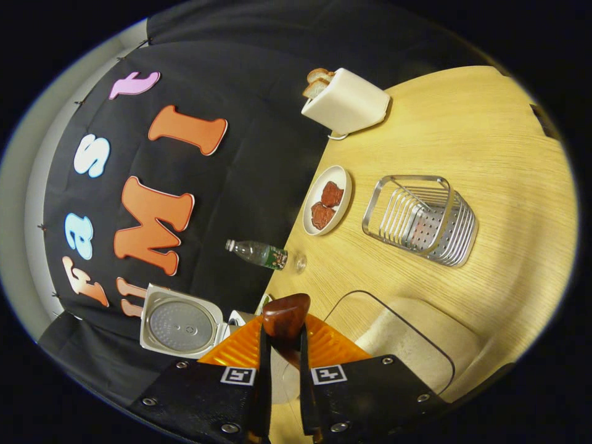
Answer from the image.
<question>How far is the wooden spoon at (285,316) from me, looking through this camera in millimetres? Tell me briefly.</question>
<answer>Around 100 millimeters.</answer>
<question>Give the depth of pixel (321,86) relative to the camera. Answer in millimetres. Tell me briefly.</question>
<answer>About 329 millimeters from the camera.</answer>
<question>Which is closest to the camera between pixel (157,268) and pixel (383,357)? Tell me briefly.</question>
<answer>Looks like pixel (383,357).</answer>
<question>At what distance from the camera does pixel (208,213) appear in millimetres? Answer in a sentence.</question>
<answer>That's 671 millimeters.</answer>
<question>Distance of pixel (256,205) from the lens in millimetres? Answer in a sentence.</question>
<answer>I'd say 721 millimeters.</answer>
